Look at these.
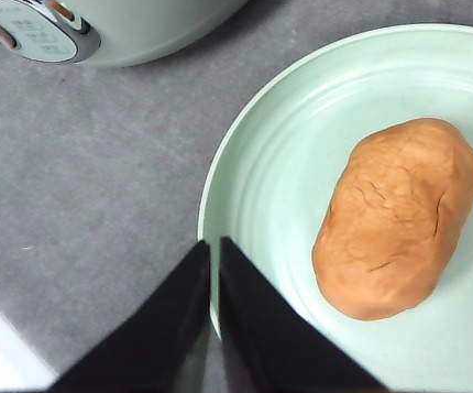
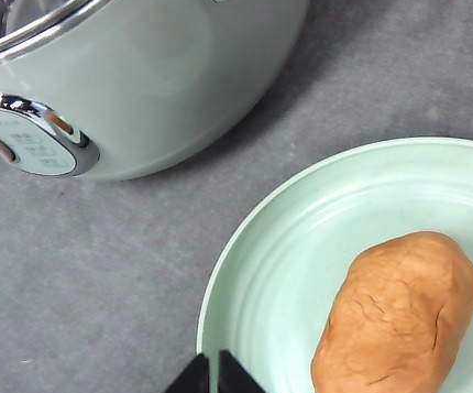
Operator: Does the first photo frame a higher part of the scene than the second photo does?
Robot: no
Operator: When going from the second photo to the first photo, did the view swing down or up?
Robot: down
